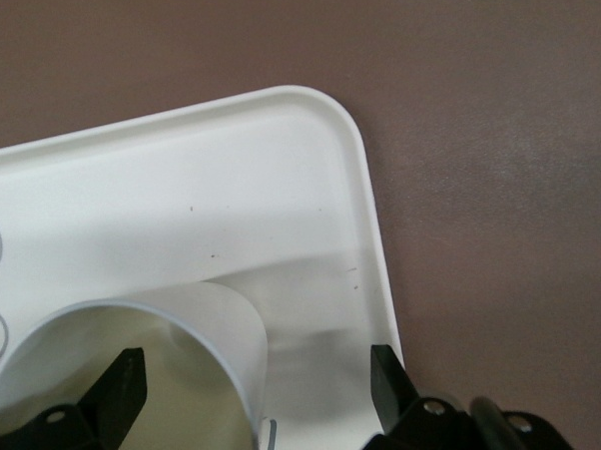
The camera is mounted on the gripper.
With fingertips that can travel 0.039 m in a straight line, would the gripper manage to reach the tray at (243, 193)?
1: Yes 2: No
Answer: 2
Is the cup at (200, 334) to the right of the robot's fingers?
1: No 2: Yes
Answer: 1
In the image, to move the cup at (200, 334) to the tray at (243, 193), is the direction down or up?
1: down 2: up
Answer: 2
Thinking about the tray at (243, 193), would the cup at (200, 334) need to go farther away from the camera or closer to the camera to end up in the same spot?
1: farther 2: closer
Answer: 1
